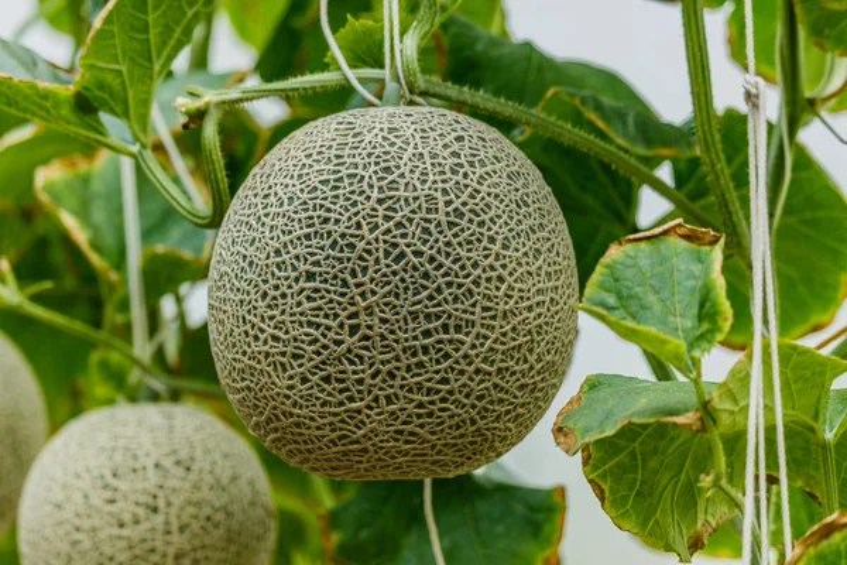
Prompt: How far does the green vine stem at pixel (469,102) lie from the point of view of this shot? Use a full sentence.
Response: In camera coordinates, the green vine stem at pixel (469,102) has a depth of 623 mm.

Prompt: Please tell me the depth of the spot at (493,420) as seen from the camera. Tell me briefly.
Response: The camera depth at the spot at (493,420) is 560 mm.

Prompt: What is the depth value of the spot at (436,259)? Use a full sentence.
Response: The estimated depth of the spot at (436,259) from the camera is 544 mm.

